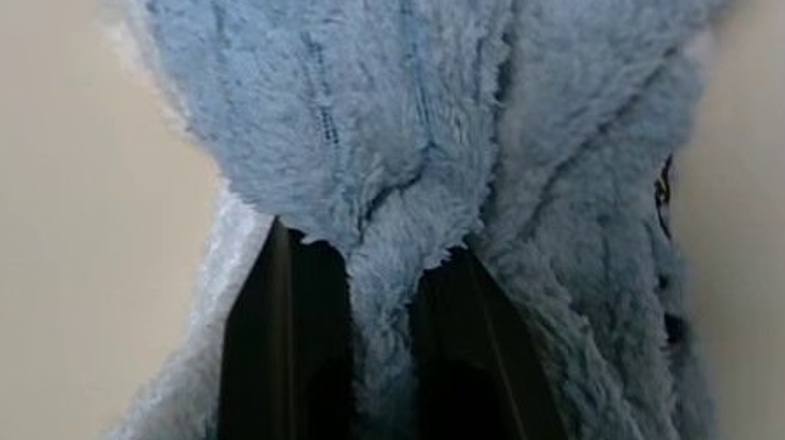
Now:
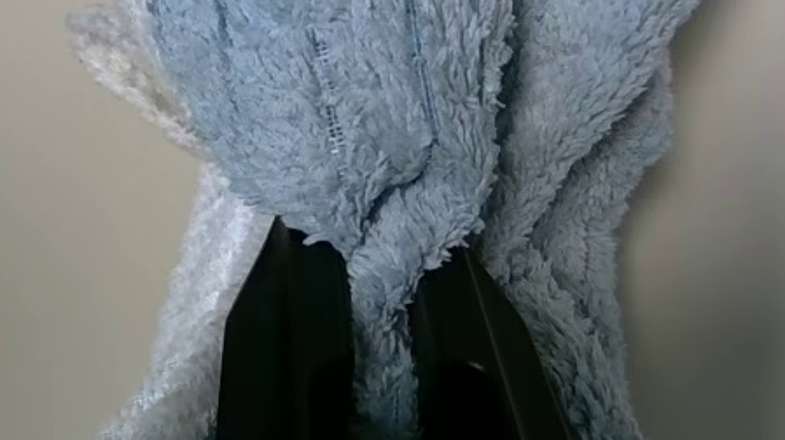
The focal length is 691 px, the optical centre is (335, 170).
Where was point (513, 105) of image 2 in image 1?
moved
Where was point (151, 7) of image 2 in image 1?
moved
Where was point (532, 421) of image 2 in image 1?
on the gripper
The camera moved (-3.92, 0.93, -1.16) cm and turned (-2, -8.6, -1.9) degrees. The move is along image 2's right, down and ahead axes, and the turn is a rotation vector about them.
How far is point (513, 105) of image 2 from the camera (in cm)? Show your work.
In image 1: it moved, so can't triangulate
Depth by eye ≈ 11.9 cm
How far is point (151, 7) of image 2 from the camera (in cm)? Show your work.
In image 1: it moved, so can't triangulate
Depth by eye ≈ 11.4 cm
